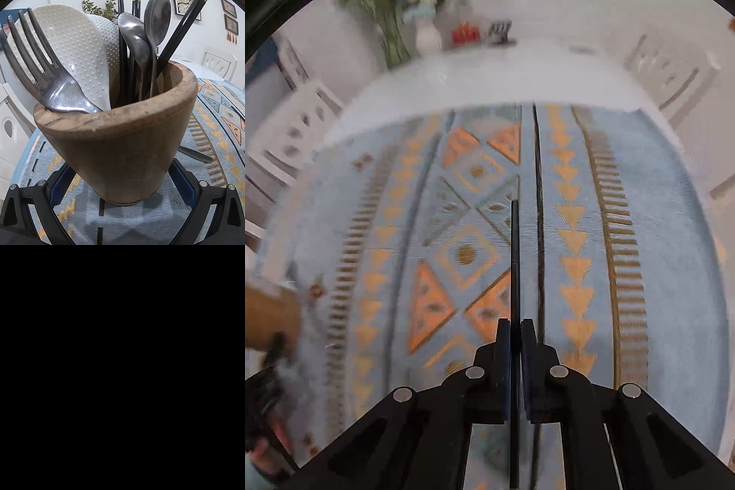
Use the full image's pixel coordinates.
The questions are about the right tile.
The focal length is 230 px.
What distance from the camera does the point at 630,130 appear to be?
0.870ft

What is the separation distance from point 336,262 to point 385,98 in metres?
0.477

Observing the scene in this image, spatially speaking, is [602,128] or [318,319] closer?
[318,319]

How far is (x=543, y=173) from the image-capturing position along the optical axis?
246 millimetres

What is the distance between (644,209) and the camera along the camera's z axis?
20.5cm

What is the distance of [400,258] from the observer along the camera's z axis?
8.97 inches

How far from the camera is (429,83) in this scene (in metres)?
0.461

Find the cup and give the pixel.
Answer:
(259, 313)

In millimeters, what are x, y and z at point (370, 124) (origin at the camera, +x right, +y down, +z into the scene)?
(-262, -265, 406)

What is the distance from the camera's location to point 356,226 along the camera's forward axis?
260 mm

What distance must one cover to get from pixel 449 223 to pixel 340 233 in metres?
0.158

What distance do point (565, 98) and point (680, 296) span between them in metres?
0.363

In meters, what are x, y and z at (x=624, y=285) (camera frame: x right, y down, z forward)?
(0.118, 0.033, 0.177)

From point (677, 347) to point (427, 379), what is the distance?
22.5cm

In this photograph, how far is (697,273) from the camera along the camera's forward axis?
0.536 ft

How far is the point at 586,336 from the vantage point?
165 mm

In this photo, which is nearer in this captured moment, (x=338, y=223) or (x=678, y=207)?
(x=678, y=207)
